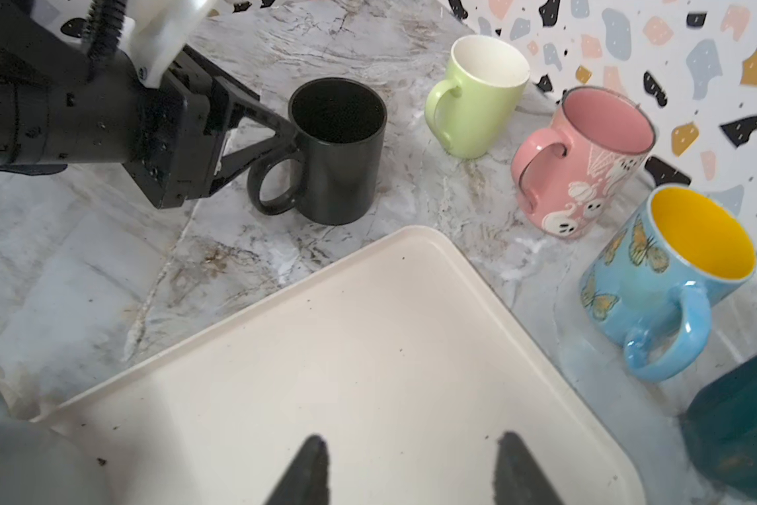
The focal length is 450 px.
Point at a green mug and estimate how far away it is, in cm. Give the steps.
Pixel: (473, 100)
Endpoints: (442, 80), (511, 113)
Apparent span = sqrt((511 - 442)^2 + (113 - 80)^2) = 76 px
Actual span ≈ 7.7 cm
Distance = focal length * actual span / apparent span = 450 * 7.7 / 76 = 45.6 cm
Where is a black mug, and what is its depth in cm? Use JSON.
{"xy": [336, 109], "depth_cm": 40.5}
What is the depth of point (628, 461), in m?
0.32
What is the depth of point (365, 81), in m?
0.56
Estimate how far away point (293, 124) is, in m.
0.32
